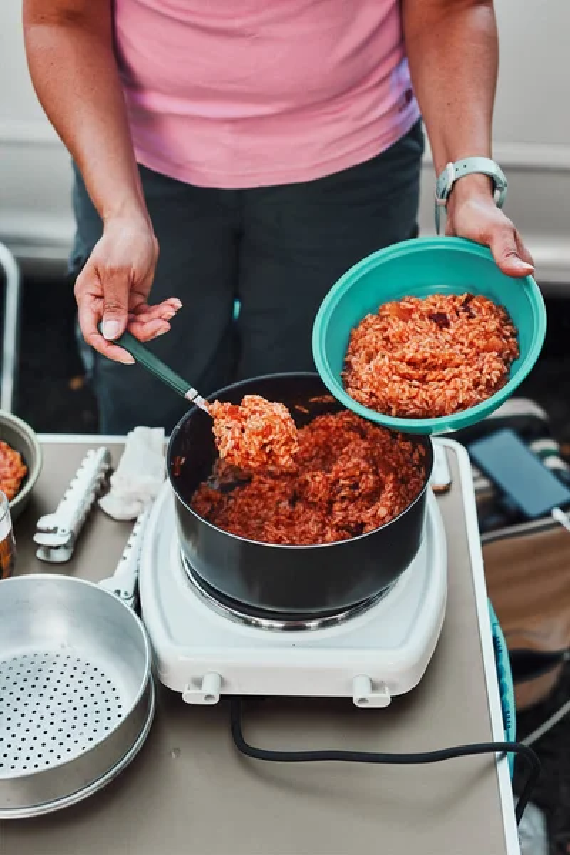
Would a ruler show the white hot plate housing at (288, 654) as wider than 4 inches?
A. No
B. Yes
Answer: B.
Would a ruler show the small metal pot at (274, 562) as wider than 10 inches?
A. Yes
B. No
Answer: B.
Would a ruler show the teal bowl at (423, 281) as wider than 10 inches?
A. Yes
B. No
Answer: B.
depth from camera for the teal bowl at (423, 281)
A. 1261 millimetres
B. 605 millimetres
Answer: A.
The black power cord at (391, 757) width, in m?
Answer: 0.007 metres.
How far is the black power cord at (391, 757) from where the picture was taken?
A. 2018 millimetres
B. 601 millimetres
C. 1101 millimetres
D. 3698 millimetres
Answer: C.
